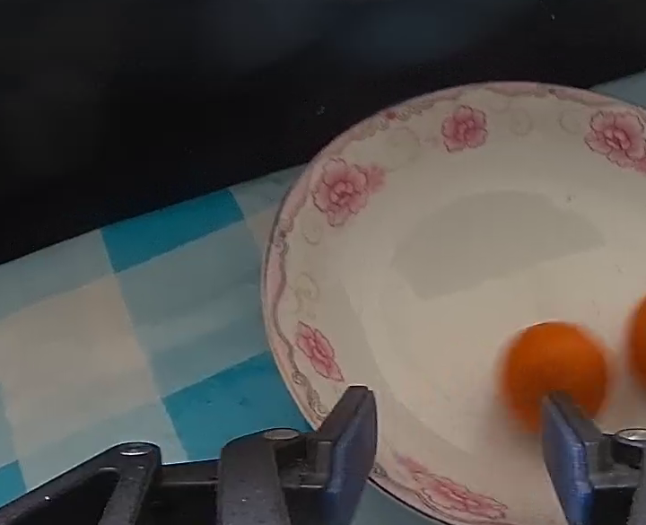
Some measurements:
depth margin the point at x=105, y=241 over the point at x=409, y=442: 7 centimetres
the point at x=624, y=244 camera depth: 23 centimetres
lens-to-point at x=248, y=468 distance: 10 centimetres
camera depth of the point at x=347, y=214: 24 centimetres
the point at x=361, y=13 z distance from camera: 24 centimetres
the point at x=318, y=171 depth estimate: 23 centimetres
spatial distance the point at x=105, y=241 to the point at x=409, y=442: 14 centimetres
